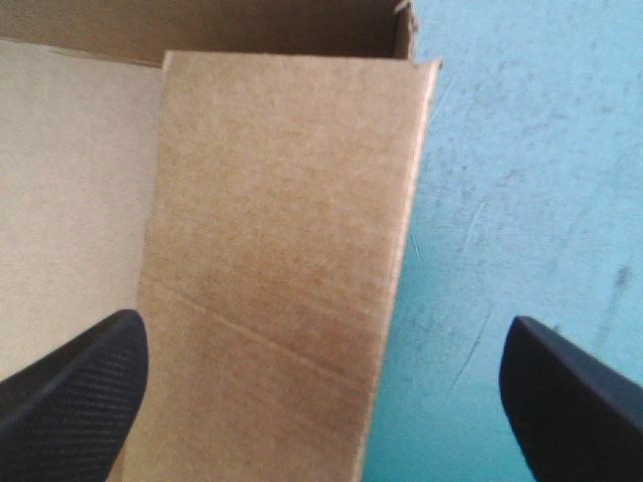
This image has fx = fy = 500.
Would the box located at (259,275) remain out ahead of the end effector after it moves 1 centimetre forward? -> yep
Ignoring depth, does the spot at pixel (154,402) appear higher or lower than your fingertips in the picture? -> The spot at pixel (154,402) is lower in the picture.
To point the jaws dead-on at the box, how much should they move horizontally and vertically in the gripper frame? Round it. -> I'd say 2 centimetres left and 1 centimetre up.
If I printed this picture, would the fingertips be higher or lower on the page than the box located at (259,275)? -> The fingertips are lower in the picture.
